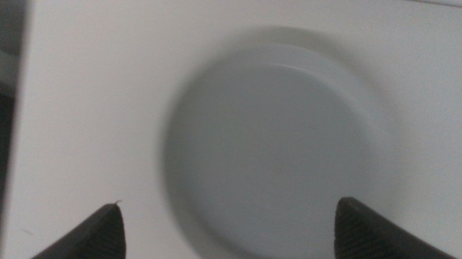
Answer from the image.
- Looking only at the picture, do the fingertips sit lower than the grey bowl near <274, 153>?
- Yes.
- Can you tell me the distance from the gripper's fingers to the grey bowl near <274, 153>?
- I estimate 6.8in.
